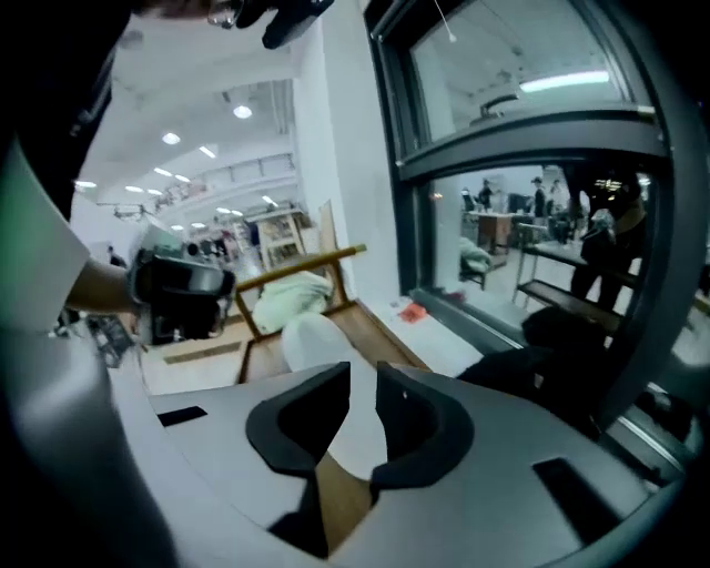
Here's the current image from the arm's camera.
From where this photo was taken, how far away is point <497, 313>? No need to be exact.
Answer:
Approx. 65 centimeters
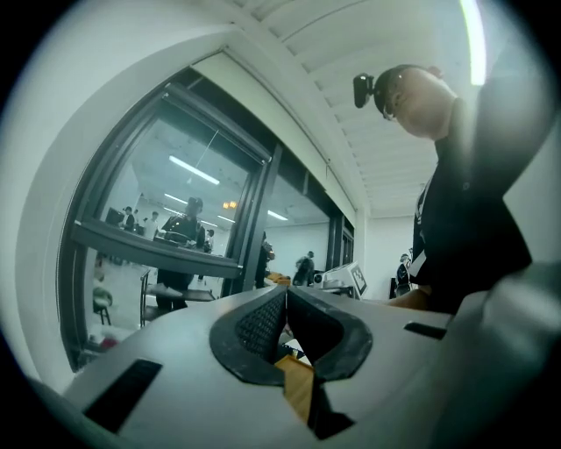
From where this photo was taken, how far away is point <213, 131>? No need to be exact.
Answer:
Approx. 65 centimeters
